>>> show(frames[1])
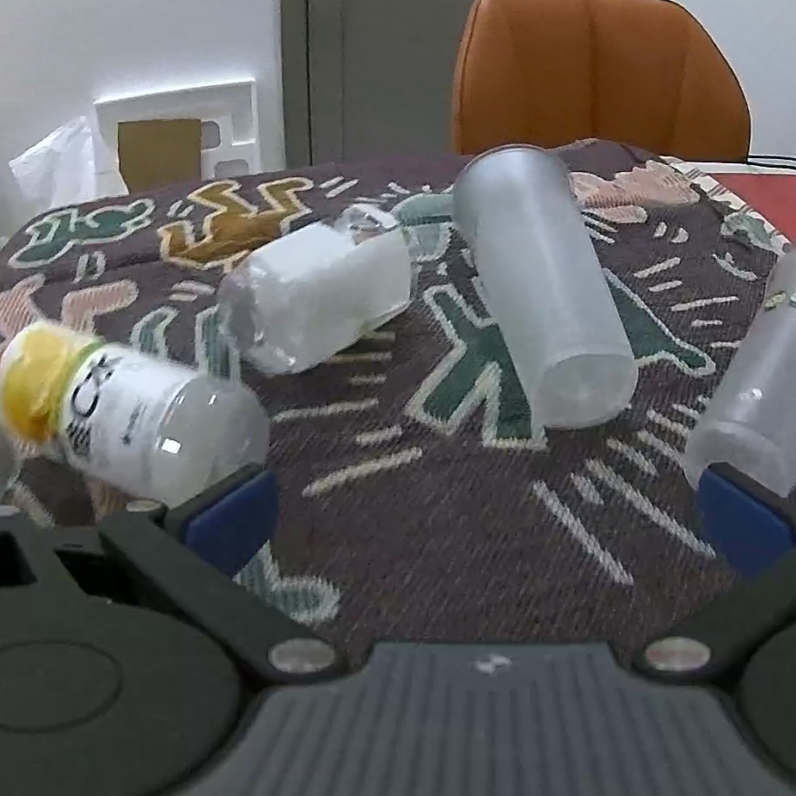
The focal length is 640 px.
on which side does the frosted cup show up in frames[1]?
right

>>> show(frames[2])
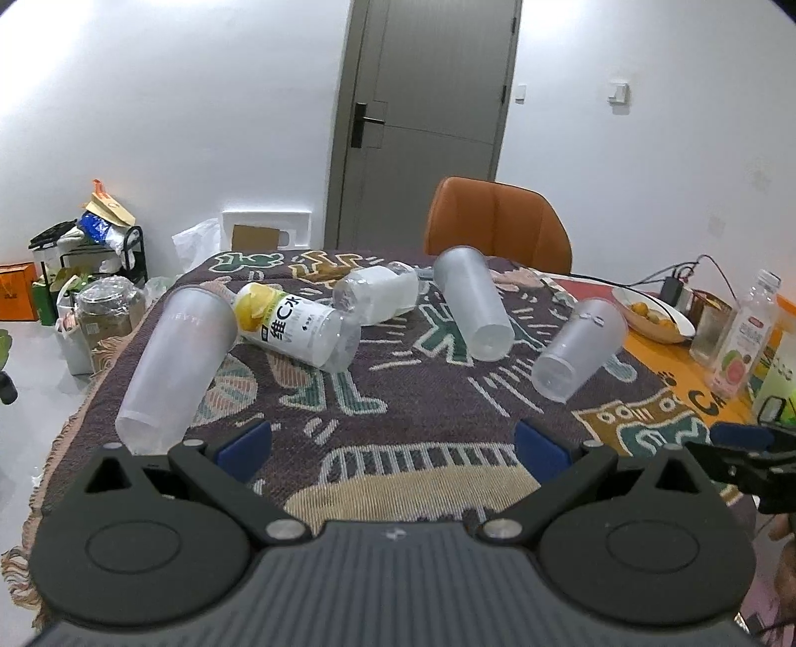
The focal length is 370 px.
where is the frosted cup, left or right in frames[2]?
left

